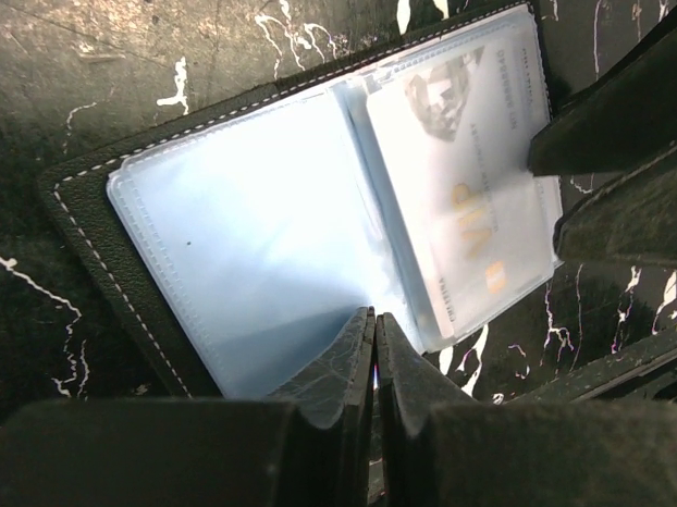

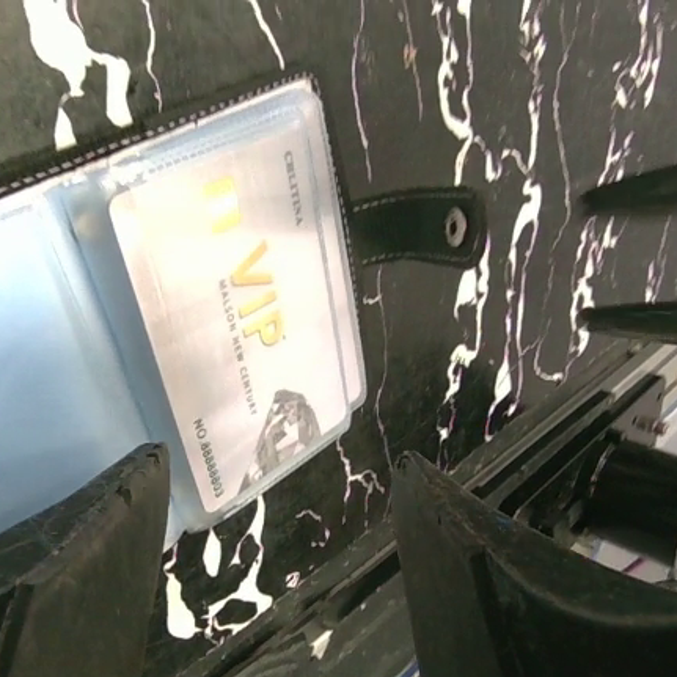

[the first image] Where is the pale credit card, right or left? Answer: Right.
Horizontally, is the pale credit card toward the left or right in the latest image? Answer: Left.
